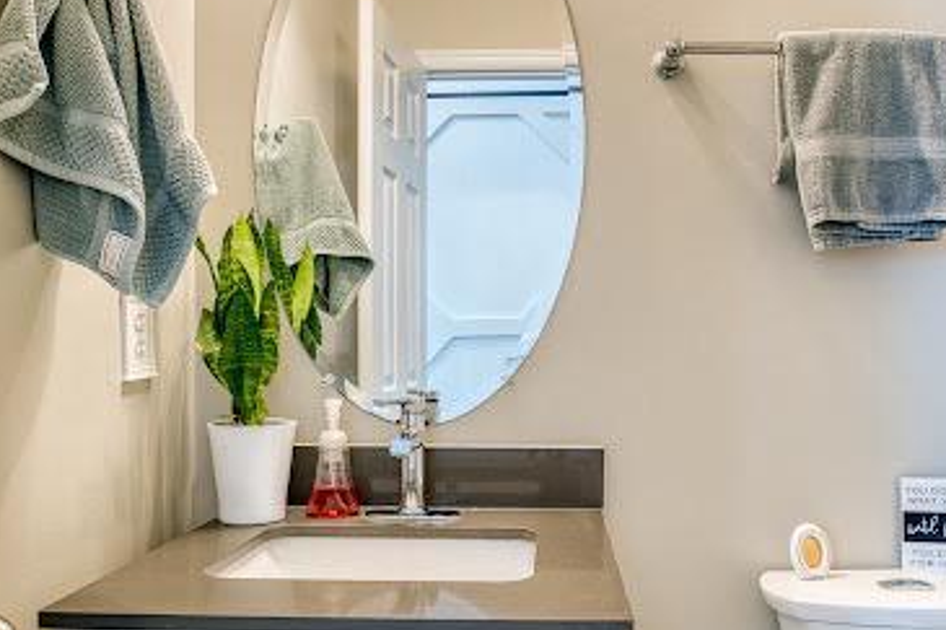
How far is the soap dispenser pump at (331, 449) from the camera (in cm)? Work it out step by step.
Endpoints: (333, 394), (333, 519)
True span ≈ 20.1 cm
Span in pixels = 519 − 394 = 125 px
Focal length ≈ 990 px
Depth = focal length × true span / span in pixels = 990 × 20.1 / 125 = 159.2 cm
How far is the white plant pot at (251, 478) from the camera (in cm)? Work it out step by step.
Endpoints: (266, 418), (266, 524)
True span ≈ 16.6 cm
Span in pixels = 524 − 418 = 106 px
Depth = focal length × true span / span in pixels = 990 × 16.6 / 106 = 155.0 cm
